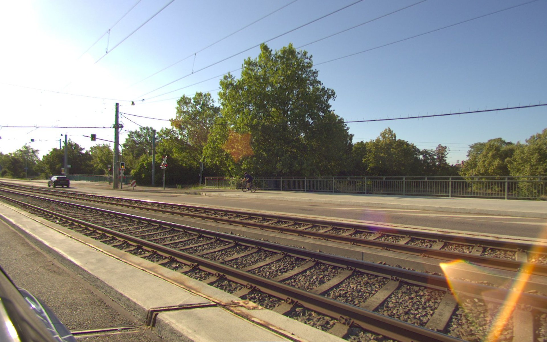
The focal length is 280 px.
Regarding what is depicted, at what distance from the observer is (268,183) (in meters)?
27.3

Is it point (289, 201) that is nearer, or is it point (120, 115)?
point (289, 201)

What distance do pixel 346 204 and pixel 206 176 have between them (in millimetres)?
32050

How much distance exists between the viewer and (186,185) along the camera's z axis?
44.1 m

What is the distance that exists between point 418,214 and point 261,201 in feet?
35.1

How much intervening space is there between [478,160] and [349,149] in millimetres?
25544

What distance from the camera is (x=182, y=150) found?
43981mm

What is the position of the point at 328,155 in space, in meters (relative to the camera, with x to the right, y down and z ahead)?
(5.45, -1.32, 26.20)

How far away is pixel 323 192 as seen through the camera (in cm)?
2438

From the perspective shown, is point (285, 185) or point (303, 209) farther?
point (285, 185)

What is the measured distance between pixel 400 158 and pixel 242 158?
30.2 meters

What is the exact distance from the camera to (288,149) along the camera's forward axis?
26523 mm

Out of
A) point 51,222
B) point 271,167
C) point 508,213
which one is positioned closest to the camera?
point 51,222

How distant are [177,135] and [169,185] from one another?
7.88 m

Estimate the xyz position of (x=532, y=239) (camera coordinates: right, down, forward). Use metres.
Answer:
(6.81, 1.74, 7.37)

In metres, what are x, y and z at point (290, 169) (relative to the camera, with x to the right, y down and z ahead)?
(1.84, -0.05, 24.70)

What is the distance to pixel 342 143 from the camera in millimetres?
25709

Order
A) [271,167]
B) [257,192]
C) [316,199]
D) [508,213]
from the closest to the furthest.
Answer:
[508,213] → [316,199] → [257,192] → [271,167]

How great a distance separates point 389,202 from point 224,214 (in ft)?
31.3

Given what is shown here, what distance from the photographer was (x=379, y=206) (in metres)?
15.0

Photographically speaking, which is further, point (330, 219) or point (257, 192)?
point (257, 192)

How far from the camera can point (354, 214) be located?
12719 millimetres

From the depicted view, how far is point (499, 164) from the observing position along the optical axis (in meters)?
43.0
